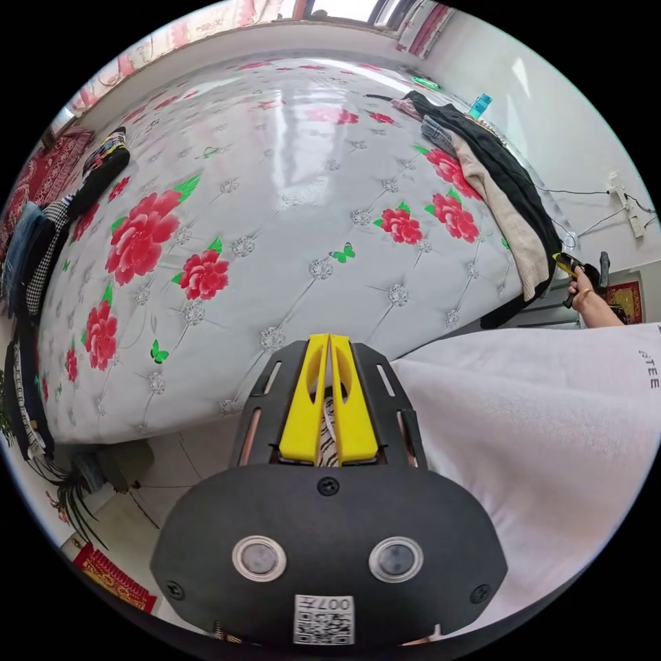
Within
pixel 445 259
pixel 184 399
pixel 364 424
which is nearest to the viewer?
pixel 364 424

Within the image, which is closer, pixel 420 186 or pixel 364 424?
pixel 364 424

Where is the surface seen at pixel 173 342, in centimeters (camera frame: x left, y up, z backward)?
(23.8, -1.1, -22.9)

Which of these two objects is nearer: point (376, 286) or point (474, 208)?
point (376, 286)

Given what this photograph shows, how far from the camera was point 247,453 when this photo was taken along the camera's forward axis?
58mm

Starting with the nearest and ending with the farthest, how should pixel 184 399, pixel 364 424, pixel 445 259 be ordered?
pixel 364 424 → pixel 184 399 → pixel 445 259

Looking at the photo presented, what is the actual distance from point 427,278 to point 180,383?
434 mm

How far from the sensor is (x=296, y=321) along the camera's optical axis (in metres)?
0.26

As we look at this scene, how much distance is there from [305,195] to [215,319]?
25.4cm

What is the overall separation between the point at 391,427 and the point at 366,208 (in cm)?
35.7

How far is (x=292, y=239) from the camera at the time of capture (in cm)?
27.5

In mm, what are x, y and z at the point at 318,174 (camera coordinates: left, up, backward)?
(29, 306, -294)

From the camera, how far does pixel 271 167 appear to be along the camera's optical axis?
10.96 inches

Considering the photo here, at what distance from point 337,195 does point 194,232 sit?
0.846 feet

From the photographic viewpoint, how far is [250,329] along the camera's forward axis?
9.94 inches

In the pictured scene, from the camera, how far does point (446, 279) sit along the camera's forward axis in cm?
31.8

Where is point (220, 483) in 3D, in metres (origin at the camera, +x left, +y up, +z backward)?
(0.035, -0.046, -0.043)

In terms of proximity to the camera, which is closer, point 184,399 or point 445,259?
point 184,399

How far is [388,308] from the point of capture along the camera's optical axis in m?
0.29

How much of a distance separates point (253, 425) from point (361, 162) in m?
0.48

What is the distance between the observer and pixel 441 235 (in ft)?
1.08

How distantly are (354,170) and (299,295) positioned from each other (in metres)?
0.30

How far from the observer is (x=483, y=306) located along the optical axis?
340mm
